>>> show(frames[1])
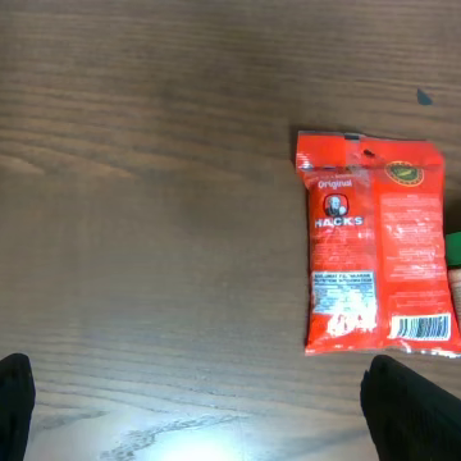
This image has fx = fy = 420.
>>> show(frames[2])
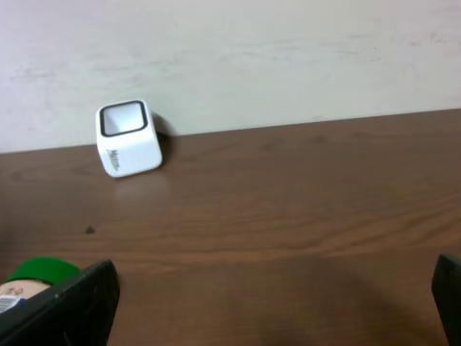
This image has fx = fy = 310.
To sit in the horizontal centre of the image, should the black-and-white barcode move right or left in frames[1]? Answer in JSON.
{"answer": "left"}
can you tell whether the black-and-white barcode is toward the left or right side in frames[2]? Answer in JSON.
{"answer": "left"}
